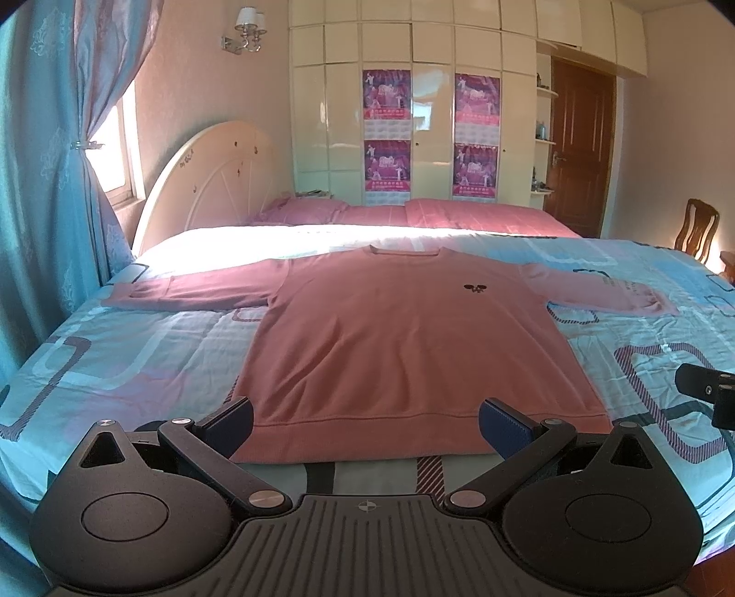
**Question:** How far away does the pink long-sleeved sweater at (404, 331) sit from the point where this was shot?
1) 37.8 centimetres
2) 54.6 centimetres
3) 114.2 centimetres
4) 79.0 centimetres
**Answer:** 2) 54.6 centimetres

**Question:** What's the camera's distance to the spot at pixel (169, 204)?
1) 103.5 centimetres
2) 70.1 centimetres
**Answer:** 1) 103.5 centimetres

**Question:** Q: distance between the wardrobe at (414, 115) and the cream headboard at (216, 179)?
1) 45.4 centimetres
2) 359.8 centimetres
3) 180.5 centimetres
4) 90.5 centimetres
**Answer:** 3) 180.5 centimetres

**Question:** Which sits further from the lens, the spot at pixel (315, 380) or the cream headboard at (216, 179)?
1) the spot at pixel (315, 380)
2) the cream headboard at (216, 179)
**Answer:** 2) the cream headboard at (216, 179)

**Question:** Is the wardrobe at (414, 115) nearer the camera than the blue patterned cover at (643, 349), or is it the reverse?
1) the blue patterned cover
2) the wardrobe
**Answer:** 1) the blue patterned cover

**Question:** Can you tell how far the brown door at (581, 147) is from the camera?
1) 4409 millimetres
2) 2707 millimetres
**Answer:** 2) 2707 millimetres

